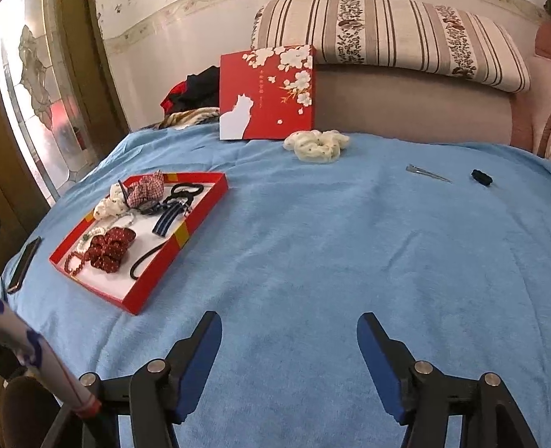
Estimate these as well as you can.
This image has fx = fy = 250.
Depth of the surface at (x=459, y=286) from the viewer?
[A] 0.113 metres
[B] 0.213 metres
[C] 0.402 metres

B

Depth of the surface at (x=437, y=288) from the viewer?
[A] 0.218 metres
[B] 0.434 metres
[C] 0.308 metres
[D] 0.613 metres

A

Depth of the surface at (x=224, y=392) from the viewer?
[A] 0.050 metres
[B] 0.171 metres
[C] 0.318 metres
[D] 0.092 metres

B

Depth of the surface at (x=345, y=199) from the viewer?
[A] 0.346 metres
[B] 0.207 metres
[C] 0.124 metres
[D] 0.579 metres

A

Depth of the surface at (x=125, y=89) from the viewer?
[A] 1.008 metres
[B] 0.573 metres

A

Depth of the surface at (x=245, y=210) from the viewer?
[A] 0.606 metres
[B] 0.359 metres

B

